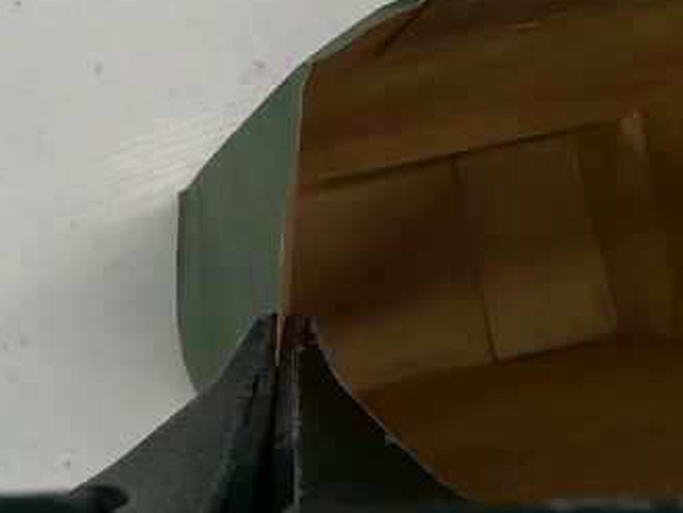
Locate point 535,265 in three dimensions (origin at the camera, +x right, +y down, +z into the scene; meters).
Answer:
(0.093, 0.004, 0.392)

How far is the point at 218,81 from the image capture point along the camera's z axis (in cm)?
37.8

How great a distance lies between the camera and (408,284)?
15.05 inches

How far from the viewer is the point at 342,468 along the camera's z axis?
0.271ft

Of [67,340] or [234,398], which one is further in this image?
[67,340]

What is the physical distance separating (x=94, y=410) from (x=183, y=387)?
40 millimetres

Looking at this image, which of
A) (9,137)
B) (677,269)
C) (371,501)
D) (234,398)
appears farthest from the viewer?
(9,137)

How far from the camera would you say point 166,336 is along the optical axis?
373mm

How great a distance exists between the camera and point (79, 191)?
362 millimetres

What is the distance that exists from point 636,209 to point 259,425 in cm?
28.6

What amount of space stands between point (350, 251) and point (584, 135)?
0.390 feet

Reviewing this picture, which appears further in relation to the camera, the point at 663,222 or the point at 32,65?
the point at 32,65

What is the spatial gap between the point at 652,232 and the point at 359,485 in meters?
0.290

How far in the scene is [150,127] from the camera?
1.214 ft

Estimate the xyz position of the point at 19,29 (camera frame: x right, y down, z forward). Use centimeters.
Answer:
(-14.5, -10.2, 35.4)

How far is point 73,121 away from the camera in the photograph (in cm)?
36.1

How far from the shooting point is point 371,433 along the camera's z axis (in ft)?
0.308

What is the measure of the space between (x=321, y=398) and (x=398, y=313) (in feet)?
0.911

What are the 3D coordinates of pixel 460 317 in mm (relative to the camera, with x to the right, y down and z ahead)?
(56, 28, 386)

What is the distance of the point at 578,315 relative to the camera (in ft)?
1.252

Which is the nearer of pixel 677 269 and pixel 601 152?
pixel 677 269

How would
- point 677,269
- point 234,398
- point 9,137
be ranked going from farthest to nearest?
point 9,137
point 677,269
point 234,398

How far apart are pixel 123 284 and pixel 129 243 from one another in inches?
0.75
